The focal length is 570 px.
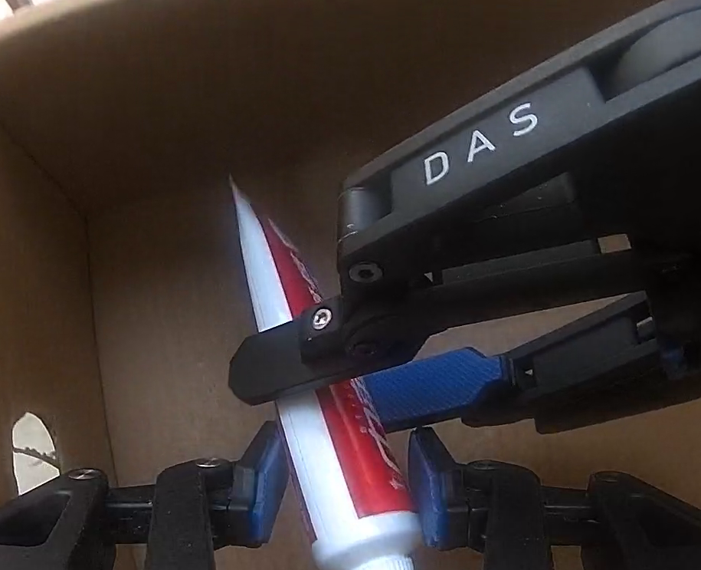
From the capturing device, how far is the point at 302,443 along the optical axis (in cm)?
12.5

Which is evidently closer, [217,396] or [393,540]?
[393,540]

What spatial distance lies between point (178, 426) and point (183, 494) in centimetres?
12.2

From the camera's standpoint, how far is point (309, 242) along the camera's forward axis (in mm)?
225

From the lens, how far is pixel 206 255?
0.733ft

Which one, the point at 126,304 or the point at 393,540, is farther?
the point at 126,304

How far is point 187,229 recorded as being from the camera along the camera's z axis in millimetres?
225

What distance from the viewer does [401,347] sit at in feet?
0.38

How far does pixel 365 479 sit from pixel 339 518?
0.01 meters

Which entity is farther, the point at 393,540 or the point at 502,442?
the point at 502,442

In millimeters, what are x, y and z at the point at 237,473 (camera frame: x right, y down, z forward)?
(-23, 38, 109)

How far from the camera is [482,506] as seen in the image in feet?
0.32

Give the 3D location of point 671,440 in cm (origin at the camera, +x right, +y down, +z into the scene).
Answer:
(14.4, 6.8, 22.1)

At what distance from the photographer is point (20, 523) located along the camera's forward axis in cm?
7.8

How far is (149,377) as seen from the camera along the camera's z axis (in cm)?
21.0

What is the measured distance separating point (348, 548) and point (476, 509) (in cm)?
2.9

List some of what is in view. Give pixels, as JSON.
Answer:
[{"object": "open cardboard box", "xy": [196, 120]}]

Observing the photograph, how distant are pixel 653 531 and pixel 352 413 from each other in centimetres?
7.3
